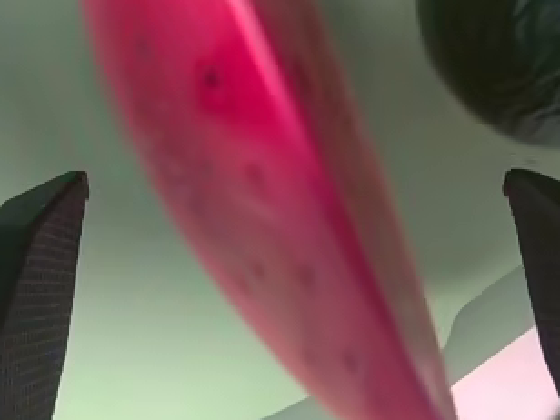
Give the depth of the wedge at (251,153) relative to the camera. The wedge at (251,153) appears at a camera distance of 10 centimeters.
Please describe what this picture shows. A blurry, long pinkish-red object with dark spots, resembling a watermelon wedge, lies on a pale greenish surface between two dark gripper fingers, with a rounded dark green object at the upper right.
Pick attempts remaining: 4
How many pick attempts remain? There are 4 pick attempts remaining.
Pixel (60,391) is how far from the camera? Pixel (60,391) sits 17 centimeters from the camera.
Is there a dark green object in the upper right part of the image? Yes, there is.
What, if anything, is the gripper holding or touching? Nothing, as far as is visible.
Of pixel (242,190) and pixel (186,364), which has the smaller depth? Of pixel (242,190) and pixel (186,364), the camera is closer to pixel (242,190).
